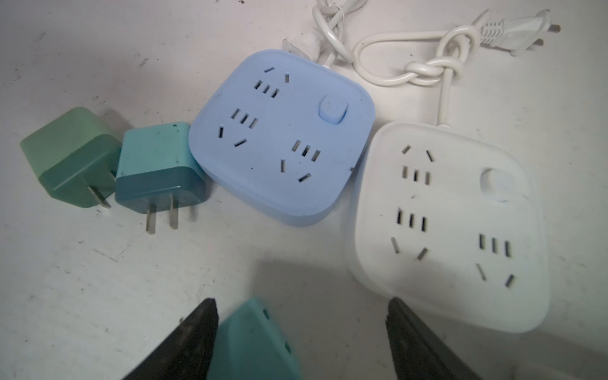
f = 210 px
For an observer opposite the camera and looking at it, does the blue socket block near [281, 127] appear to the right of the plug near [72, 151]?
No
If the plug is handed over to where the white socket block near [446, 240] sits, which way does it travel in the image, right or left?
Right
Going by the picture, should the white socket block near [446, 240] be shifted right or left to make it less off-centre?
Left
